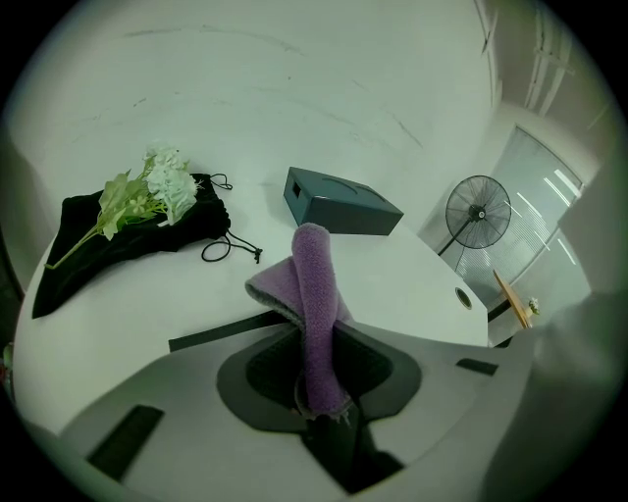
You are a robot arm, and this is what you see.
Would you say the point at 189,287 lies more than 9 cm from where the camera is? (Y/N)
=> Y
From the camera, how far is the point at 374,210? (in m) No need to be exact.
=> Roughly 0.27 m
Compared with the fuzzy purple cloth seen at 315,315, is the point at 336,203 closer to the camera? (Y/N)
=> N
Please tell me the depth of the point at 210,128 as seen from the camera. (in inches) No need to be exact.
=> Roughly 8 in
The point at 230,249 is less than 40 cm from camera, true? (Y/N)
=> Y
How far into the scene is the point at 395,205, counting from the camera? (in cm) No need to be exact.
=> Roughly 80 cm
